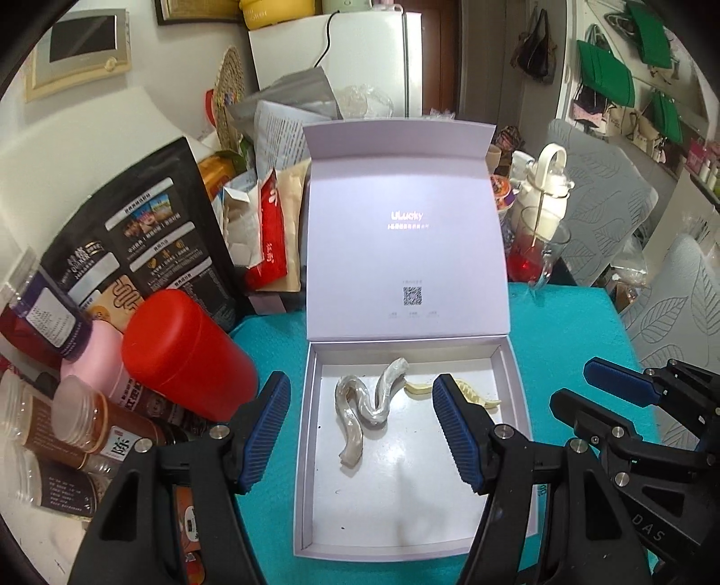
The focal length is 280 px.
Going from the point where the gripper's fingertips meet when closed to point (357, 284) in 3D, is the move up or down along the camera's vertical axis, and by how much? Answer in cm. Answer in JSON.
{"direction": "up", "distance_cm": 5.5}

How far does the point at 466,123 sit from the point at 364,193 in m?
0.150

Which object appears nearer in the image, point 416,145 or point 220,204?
point 416,145

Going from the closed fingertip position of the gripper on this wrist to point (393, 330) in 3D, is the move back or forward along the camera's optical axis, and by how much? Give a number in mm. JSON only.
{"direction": "forward", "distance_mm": 152}

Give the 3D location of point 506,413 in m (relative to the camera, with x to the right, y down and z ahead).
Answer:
(0.165, 0.122, 0.260)

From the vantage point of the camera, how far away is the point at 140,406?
214 mm

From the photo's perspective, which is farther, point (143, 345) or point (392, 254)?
point (392, 254)

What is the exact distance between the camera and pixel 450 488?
23.2 cm

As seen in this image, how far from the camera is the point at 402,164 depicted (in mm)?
301

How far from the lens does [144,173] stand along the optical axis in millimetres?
187

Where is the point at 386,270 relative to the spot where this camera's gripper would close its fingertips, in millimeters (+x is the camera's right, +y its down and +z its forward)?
(30, -70, 158)

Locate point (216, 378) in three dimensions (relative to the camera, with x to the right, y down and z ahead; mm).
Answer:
(-143, 74, 245)

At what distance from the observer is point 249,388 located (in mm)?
298

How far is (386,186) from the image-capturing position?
29.9 cm

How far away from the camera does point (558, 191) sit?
34.6cm

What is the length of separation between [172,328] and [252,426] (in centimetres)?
17.7

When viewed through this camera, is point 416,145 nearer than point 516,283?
Yes

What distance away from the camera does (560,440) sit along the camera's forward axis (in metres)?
0.240

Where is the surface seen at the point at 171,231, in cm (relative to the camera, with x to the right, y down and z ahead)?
(-19.6, -7.6, 23.4)

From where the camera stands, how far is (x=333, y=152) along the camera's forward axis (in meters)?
0.301

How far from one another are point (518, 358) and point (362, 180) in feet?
0.973

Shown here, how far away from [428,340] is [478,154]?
0.241 m

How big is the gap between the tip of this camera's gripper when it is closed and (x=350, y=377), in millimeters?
150

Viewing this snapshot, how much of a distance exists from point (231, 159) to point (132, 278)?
317 millimetres

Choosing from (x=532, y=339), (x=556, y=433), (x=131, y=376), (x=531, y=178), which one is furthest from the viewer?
(x=531, y=178)

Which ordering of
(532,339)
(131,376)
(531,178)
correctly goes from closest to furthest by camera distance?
(131,376), (532,339), (531,178)

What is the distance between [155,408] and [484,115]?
3.536 m
